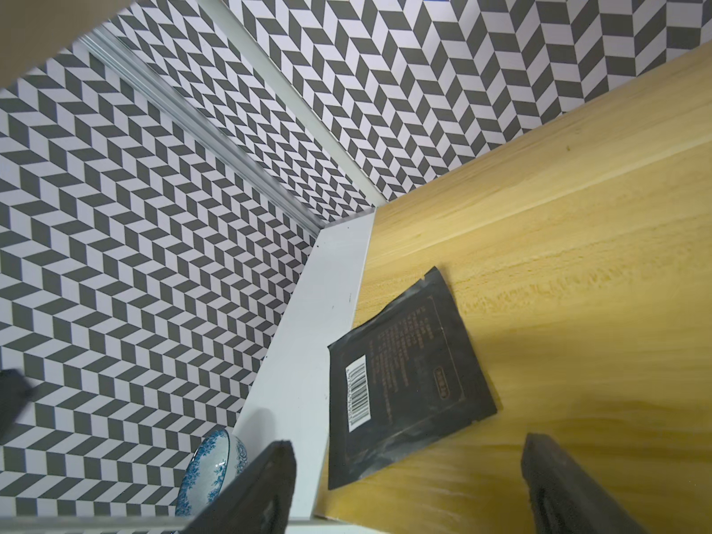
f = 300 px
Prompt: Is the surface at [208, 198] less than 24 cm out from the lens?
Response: no

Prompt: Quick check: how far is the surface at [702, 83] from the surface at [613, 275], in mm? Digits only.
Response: 109

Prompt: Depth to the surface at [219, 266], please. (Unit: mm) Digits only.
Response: 606

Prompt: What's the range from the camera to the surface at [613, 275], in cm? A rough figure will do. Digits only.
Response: 11

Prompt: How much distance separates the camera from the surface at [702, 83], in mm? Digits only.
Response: 133

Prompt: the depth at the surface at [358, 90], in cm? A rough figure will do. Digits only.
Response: 41

